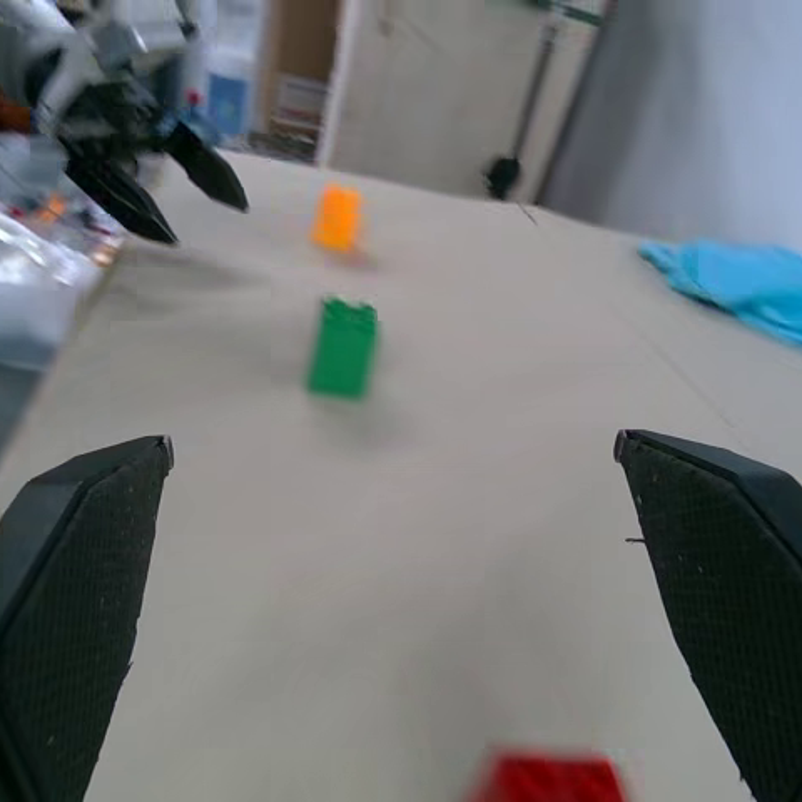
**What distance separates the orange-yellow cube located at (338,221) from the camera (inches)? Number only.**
20.4

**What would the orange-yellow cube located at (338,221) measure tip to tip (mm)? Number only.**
51

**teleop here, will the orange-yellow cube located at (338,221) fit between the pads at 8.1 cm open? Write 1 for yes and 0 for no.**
1

